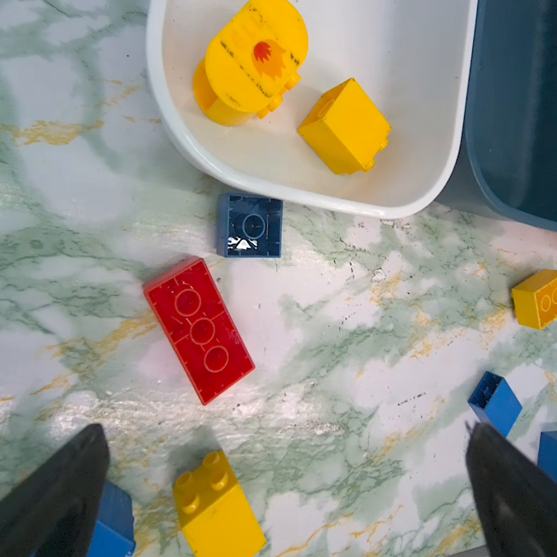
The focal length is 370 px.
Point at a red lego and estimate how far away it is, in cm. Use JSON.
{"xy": [183, 297], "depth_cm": 18.8}
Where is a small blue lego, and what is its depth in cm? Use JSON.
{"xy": [494, 404], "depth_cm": 29.7}
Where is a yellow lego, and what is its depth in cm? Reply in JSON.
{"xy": [216, 521], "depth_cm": 18.4}
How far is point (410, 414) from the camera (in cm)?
28.0
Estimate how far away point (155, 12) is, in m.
0.14
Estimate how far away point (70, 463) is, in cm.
8.0
